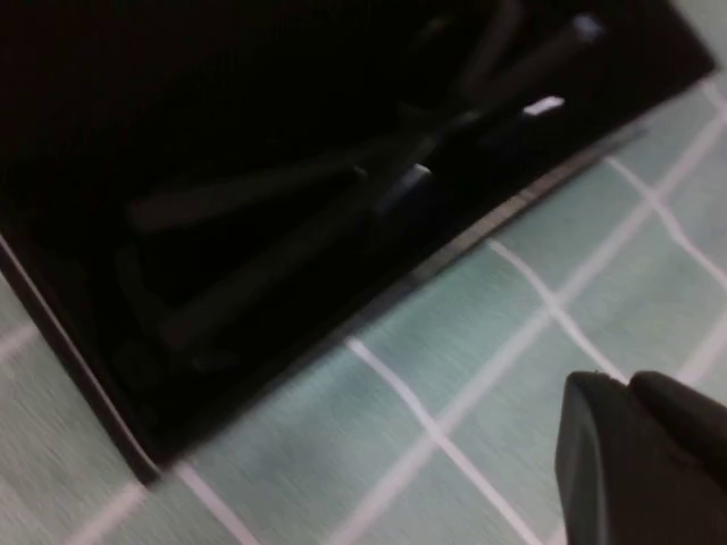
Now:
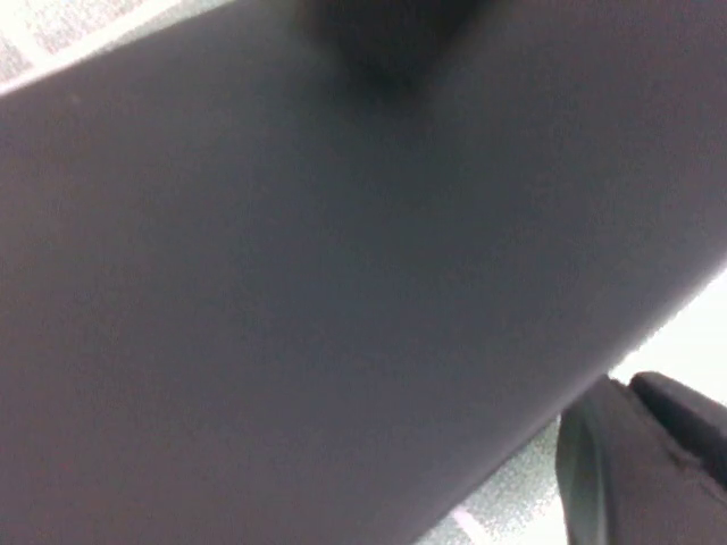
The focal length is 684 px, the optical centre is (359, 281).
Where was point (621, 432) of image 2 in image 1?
on the gripper
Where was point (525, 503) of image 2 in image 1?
[449, 383]
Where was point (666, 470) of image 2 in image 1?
on the gripper
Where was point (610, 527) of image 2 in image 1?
on the gripper
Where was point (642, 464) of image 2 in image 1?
on the gripper
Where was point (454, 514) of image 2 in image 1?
[395, 388]
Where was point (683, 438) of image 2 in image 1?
on the gripper
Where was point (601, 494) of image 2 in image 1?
on the gripper
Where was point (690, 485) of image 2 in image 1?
on the gripper
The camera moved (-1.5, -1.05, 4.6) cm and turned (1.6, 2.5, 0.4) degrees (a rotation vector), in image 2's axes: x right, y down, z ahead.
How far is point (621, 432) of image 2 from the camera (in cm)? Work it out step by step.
In image 1: it moves with the camera, so can't triangulate
Estimated depth ≈ 8.9 cm
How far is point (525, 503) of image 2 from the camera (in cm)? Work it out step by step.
In image 1: (449, 383)
Lens distortion: small
With the camera's turn undone = (449, 383) rotated by (-1.6, -2.5, -0.4) degrees = (420, 402)
Disparity in x = 420 - 525 = -105 px
Pixels from centre = 420 - 359 = 61 px
Depth = (focal length × move right - pixels from centre × move ahead) / disparity = (684 × (-1.5) - 61 × 4.6) / (-105) = (-1026 - 280.6) / (-105) = -1306.6 / (-105) = 12.4 cm
